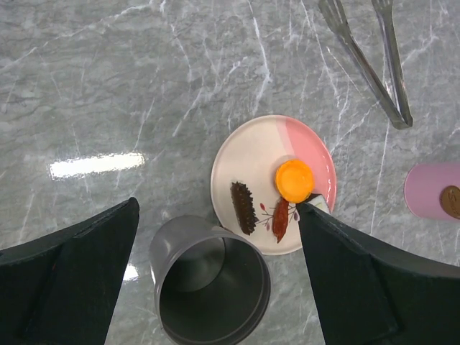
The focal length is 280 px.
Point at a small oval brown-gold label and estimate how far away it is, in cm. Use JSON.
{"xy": [451, 193], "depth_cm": 43.8}
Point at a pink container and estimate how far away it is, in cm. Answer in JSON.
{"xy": [427, 180], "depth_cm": 48.0}
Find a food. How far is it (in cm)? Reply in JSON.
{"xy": [241, 195], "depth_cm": 39.2}
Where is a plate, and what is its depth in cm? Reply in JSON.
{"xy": [269, 140], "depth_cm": 42.7}
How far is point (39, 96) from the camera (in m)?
0.343
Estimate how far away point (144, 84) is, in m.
0.382
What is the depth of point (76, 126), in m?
0.355
